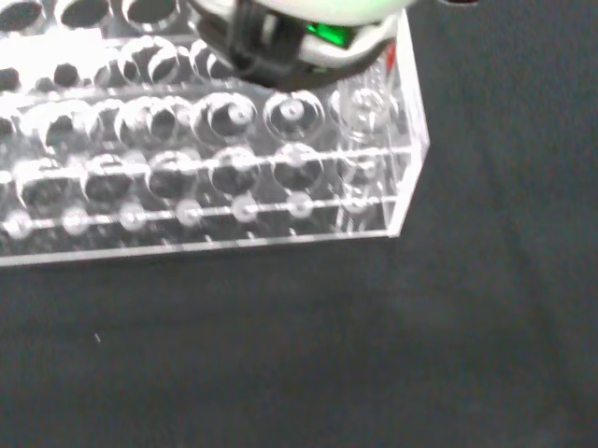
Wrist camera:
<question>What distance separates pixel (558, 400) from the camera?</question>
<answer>8.4 in.</answer>
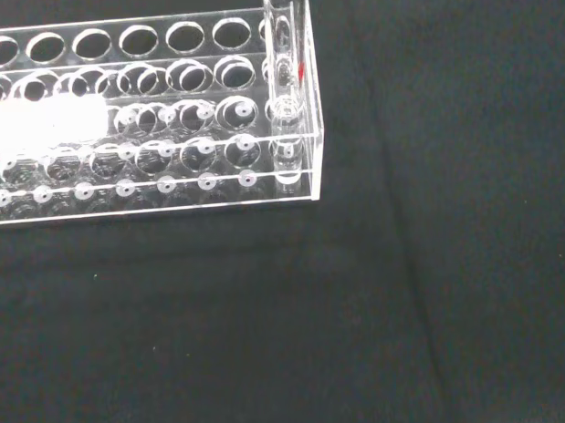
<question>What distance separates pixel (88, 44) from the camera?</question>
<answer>14.6 in.</answer>
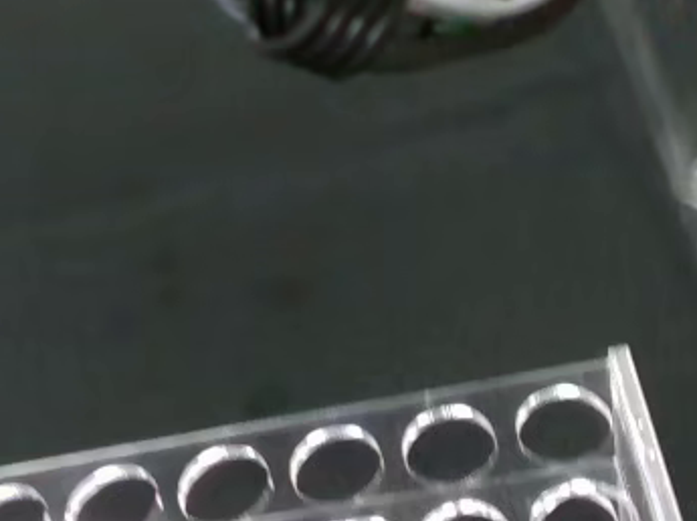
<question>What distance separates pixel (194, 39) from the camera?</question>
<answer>20.6 in.</answer>
